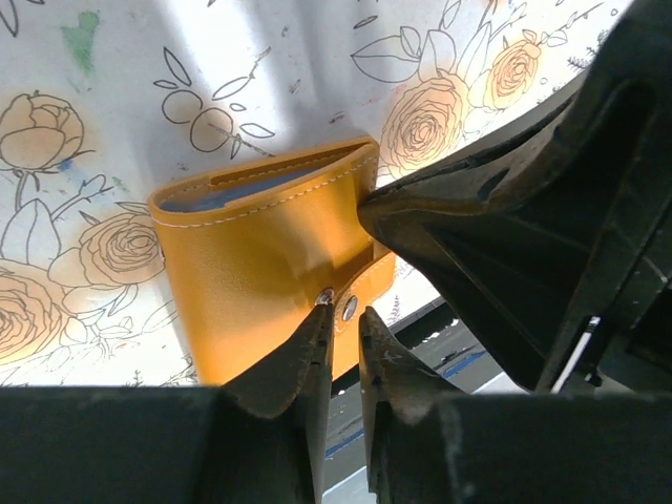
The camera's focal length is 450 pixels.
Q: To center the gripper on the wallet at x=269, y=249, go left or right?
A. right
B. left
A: B
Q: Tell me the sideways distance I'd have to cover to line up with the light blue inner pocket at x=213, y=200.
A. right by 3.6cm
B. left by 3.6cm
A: B
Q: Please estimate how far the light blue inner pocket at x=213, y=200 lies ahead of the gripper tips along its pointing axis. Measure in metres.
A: 0.010m
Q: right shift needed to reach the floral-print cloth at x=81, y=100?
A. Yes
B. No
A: B
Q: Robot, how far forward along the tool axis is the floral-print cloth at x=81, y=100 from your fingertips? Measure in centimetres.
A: 1.0cm
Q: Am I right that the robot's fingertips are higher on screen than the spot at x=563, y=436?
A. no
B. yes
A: B
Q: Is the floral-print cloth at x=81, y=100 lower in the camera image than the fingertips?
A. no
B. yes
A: A
